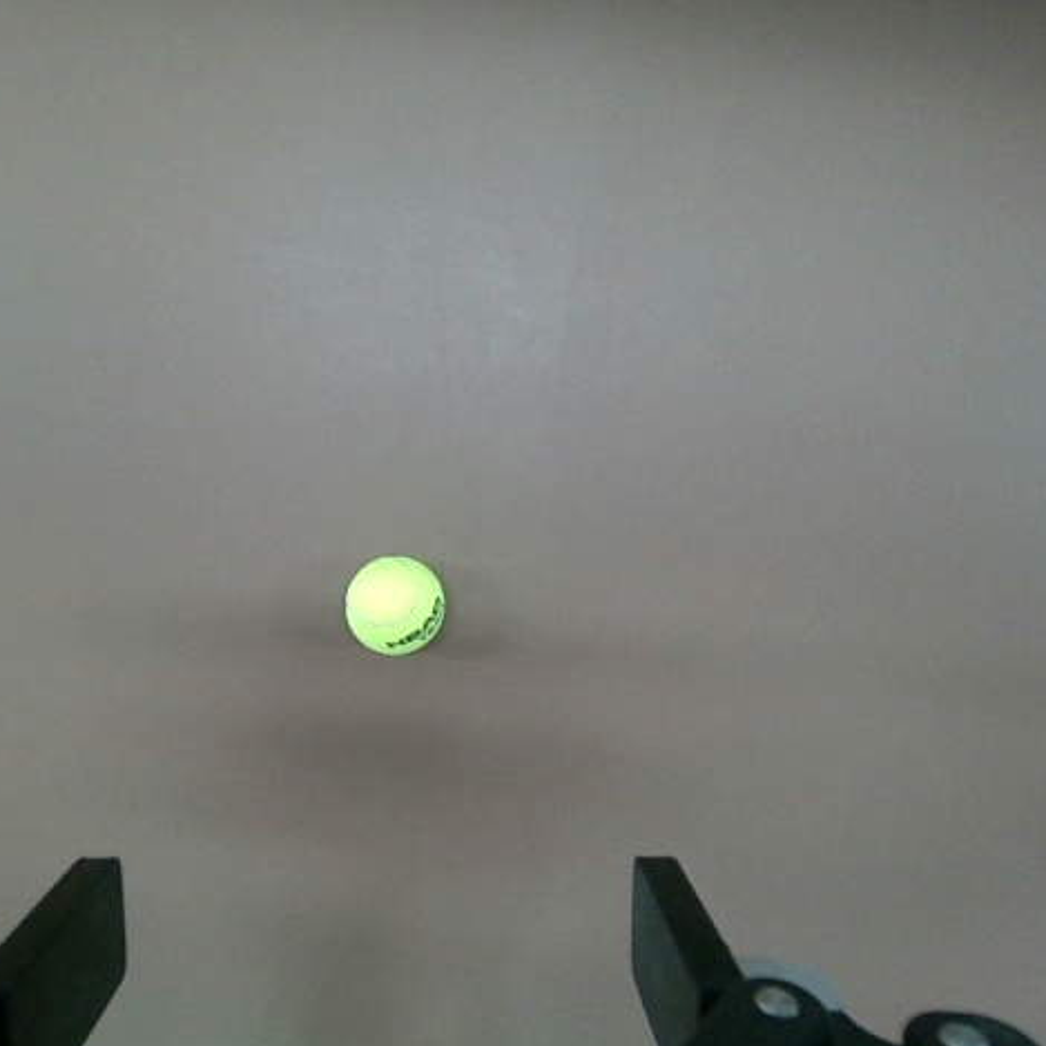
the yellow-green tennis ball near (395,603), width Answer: Approximately 2.5 in.
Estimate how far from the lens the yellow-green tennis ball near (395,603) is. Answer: Approximately 22.1 in.
